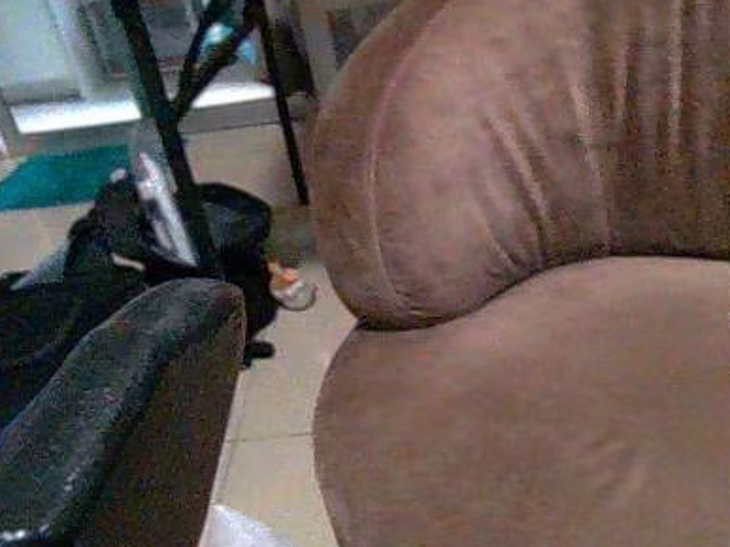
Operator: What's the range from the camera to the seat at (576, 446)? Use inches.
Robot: 23.8 inches.
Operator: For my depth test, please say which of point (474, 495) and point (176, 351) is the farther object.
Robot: Point (474, 495).
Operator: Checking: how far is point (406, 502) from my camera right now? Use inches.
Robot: 24.6 inches.
